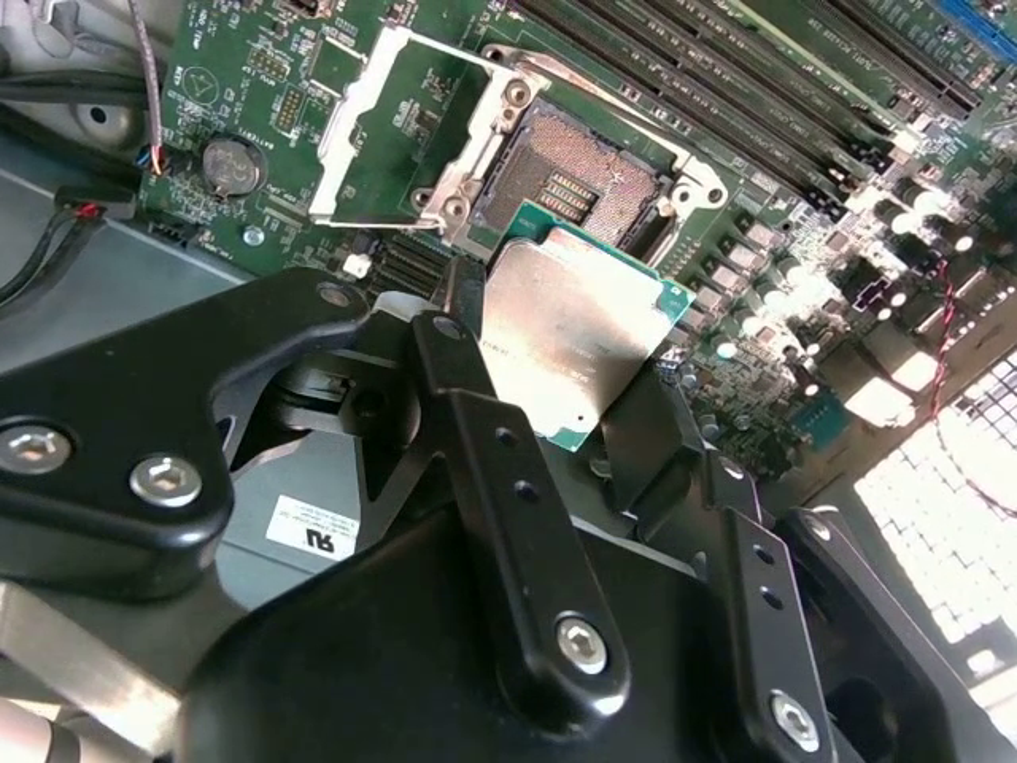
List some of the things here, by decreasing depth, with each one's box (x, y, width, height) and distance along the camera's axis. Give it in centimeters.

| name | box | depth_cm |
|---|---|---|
| metal CPU socket bracket | [308, 24, 242, 219] | 23.2 |
| metal CPU socket bracket | [485, 45, 244, 222] | 22.9 |
| black cable | [0, 79, 148, 29] | 22.8 |
| black cable | [0, 70, 145, 22] | 22.7 |
| green computer motherboard | [143, 0, 874, 475] | 22.5 |
| black cable | [0, 205, 103, 115] | 21.3 |
| black memory slot | [515, 0, 324, 210] | 21.3 |
| black memory slot | [631, 0, 260, 145] | 20.6 |
| black memory slot | [582, 0, 268, 180] | 20.3 |
| black memory slot | [802, 0, 178, 119] | 20.0 |

